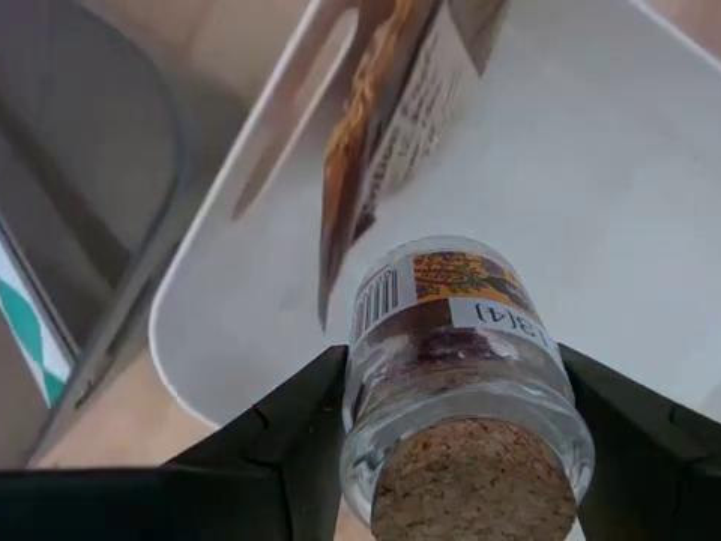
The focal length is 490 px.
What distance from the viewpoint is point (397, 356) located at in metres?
0.076

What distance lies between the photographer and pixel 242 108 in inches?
6.96

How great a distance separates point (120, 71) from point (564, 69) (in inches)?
6.05

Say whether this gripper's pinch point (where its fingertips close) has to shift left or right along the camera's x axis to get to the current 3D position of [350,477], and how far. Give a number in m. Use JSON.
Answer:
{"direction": "left", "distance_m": 0.020}

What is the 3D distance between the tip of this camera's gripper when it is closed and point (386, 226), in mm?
82

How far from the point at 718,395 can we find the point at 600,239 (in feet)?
0.281

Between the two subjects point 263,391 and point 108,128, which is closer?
point 108,128

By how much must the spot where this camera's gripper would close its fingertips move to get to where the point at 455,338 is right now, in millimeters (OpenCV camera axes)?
(-4, -10, -34)

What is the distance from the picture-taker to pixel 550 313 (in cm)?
18.4

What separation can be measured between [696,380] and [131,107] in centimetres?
24.0

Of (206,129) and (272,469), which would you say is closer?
(272,469)

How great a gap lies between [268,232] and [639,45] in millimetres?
145

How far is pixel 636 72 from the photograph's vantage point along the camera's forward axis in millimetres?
157

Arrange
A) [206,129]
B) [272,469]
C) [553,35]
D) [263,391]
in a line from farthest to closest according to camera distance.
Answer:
1. [263,391]
2. [206,129]
3. [553,35]
4. [272,469]

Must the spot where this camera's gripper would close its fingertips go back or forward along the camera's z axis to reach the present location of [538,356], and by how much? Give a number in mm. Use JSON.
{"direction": "back", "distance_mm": 34}

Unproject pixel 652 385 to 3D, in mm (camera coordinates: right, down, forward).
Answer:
(119, 47, 187)

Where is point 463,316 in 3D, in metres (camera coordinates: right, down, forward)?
(0.017, 0.008, 0.079)

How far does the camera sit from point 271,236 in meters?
0.188

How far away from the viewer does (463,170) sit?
0.173m

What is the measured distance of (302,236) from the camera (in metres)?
0.186

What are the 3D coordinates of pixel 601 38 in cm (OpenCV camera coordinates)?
(8.0, -7.7, 15.6)

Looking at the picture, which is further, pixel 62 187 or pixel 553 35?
pixel 62 187

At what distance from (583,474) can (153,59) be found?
0.595 feet

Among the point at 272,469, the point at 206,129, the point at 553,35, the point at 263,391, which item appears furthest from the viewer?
the point at 263,391

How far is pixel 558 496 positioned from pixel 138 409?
0.657 ft

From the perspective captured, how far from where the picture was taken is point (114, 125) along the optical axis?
0.183 meters

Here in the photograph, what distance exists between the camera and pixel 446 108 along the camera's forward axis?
0.532 ft
